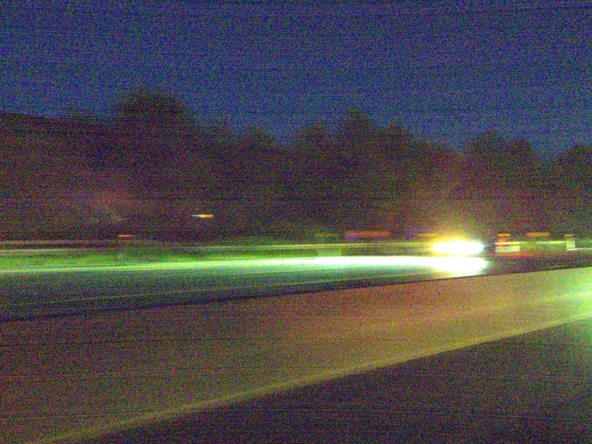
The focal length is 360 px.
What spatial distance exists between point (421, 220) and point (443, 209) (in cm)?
246

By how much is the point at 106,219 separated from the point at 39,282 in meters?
13.7

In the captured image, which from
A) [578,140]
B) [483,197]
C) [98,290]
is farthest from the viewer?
[578,140]

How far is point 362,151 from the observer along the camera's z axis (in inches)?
1503

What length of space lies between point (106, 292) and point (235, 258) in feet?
41.1

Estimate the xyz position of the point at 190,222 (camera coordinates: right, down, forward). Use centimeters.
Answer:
(-721, 7, 2482)

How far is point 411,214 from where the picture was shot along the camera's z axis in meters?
36.4

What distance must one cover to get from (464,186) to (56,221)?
39.9m

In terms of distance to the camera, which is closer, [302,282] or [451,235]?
[302,282]

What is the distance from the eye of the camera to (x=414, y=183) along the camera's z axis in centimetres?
3656

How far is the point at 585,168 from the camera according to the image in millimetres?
61673

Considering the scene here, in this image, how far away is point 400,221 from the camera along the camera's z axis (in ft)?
126

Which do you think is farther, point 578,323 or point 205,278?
point 205,278

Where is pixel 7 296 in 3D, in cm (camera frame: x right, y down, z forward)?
(-645, 159, 807)

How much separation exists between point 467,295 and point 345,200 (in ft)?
97.1

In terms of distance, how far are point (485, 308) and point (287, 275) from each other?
7.47 meters

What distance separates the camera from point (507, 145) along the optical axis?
5475 cm

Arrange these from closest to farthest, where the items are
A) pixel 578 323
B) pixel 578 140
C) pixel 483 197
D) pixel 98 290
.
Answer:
pixel 578 323 < pixel 98 290 < pixel 483 197 < pixel 578 140

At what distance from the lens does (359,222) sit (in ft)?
115

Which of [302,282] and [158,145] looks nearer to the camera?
[302,282]

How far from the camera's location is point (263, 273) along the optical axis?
12.6 metres

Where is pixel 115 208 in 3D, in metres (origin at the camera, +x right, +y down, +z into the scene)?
(-11.63, -0.82, 23.33)

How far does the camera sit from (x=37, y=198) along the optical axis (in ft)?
68.7
